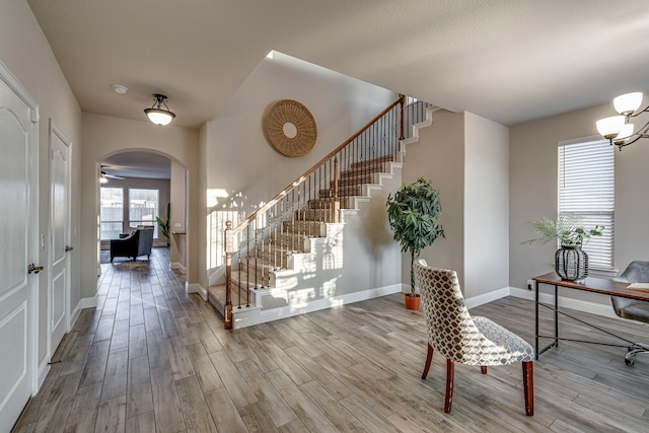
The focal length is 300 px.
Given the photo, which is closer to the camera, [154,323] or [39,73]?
[39,73]

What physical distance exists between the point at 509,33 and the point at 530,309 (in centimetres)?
360

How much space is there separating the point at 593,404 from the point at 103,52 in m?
4.93

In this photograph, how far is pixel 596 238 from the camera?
3.99m

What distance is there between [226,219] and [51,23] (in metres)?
2.97

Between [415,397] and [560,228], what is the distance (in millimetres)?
1980

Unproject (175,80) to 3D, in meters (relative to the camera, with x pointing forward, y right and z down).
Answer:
(3.25, -1.63, -1.50)

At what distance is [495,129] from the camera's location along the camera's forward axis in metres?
4.62

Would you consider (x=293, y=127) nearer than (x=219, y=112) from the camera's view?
No

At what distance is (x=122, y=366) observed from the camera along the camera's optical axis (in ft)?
8.73

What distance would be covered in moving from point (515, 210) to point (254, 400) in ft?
15.4

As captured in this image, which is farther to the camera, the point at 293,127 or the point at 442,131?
the point at 293,127

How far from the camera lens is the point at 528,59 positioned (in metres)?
2.76

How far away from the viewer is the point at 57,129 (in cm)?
291

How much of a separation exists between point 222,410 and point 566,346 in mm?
3368

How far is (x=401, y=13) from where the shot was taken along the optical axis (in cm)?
214

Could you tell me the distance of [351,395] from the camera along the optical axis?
2.23m

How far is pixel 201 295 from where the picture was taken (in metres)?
4.83

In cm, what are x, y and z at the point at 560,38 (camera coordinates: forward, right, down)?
(242, 193, -146)

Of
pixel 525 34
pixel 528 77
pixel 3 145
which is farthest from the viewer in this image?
pixel 528 77

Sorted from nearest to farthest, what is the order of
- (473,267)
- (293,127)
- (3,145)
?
1. (3,145)
2. (473,267)
3. (293,127)

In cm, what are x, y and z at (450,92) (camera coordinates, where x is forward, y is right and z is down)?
(354, 151, -148)

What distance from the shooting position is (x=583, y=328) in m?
3.51
